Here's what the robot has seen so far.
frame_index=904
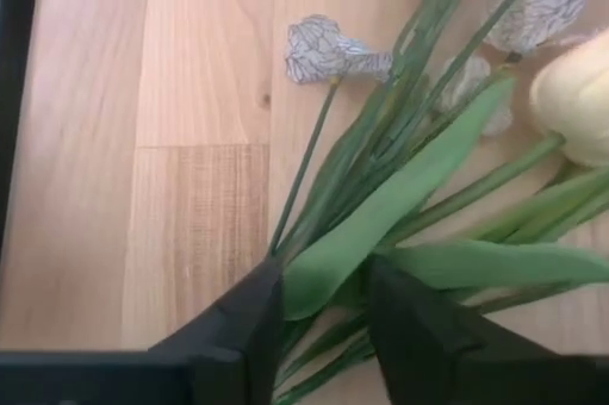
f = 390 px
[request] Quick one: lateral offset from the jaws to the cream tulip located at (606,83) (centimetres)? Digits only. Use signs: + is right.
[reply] +5.9
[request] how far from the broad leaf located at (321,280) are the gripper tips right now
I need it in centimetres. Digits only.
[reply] 1.2
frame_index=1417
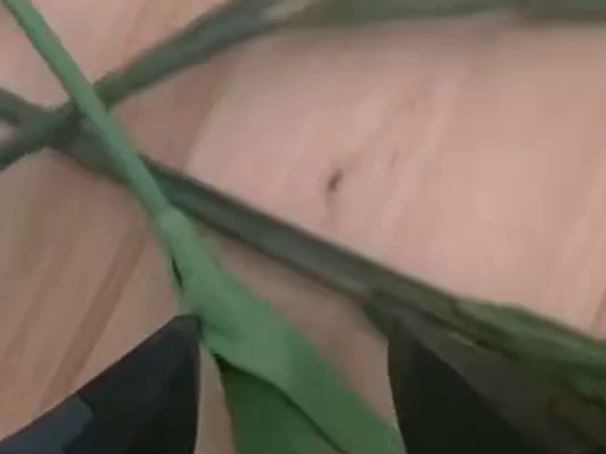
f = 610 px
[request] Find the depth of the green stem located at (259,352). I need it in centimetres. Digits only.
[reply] 11.3
